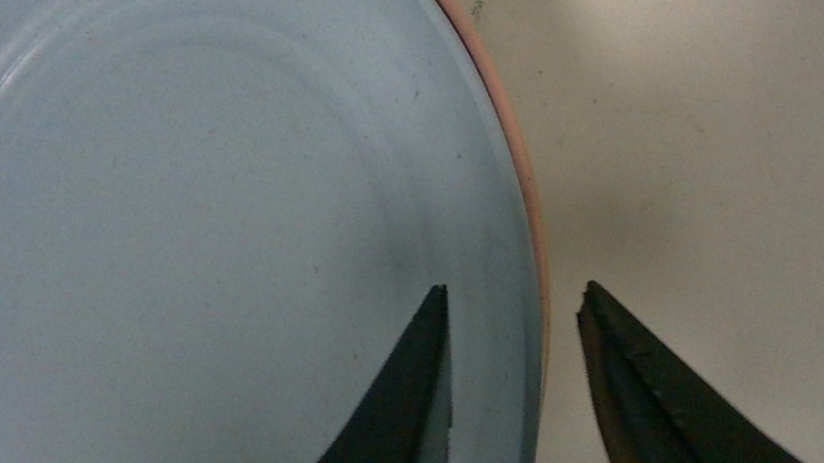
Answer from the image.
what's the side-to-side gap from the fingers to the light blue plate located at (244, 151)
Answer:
6.1 cm to the left
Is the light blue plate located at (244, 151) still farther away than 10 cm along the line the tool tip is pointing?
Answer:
No
